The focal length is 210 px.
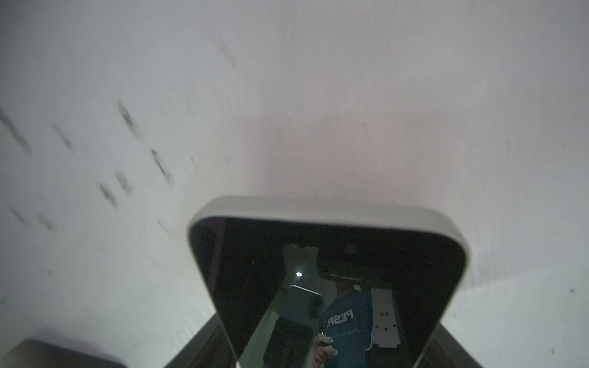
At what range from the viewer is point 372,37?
0.221ft

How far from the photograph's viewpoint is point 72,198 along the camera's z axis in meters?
0.093

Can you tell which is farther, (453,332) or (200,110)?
(453,332)

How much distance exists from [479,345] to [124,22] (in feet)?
0.653

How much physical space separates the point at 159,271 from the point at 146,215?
0.028 metres

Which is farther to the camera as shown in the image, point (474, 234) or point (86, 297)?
point (86, 297)

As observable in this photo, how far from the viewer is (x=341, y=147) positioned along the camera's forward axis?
0.078 m

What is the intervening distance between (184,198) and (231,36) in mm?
62

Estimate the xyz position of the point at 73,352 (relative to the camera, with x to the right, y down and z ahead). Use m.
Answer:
(-0.141, 0.091, 0.124)

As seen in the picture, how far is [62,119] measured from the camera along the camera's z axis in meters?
0.083

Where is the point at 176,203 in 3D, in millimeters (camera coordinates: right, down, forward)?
(-58, 5, 91)

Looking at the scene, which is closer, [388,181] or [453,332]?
[388,181]

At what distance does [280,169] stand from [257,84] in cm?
3.0

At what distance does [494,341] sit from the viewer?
0.334 feet

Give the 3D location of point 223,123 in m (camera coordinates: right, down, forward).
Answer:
(-0.032, -0.024, 0.079)

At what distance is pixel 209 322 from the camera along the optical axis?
0.233ft

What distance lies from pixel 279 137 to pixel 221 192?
0.112ft

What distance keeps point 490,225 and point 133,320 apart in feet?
0.598

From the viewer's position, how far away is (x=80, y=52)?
0.075m

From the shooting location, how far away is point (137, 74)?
0.249 ft

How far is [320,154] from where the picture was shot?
0.079 meters
